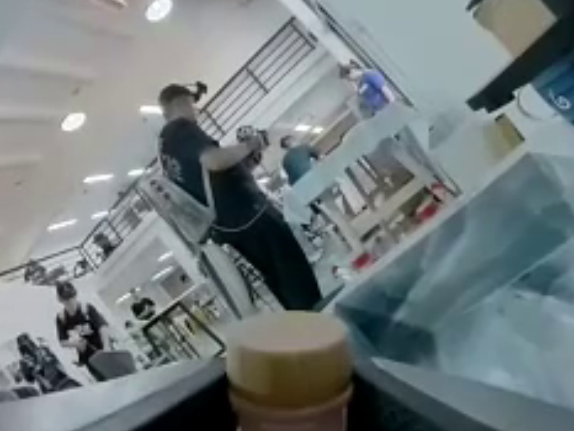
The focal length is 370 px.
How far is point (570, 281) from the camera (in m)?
0.369
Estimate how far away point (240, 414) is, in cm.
9.2
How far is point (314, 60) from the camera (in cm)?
633.6
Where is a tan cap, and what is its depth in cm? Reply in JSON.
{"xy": [291, 363], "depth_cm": 8.8}
